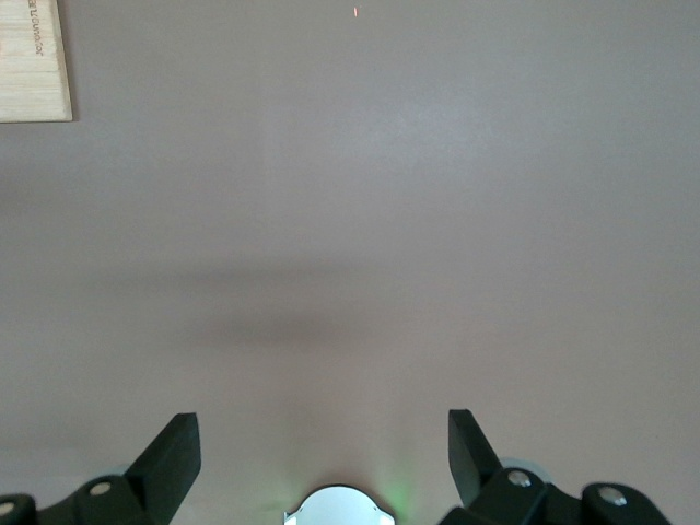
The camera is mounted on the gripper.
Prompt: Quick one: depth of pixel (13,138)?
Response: around 0.629 metres

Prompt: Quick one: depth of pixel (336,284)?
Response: around 0.657 metres

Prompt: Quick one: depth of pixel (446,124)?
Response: around 0.609 metres

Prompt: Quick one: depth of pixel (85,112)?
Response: around 0.619 metres

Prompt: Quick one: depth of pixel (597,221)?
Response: around 0.628 metres

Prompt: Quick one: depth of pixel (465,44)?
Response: around 0.588 metres

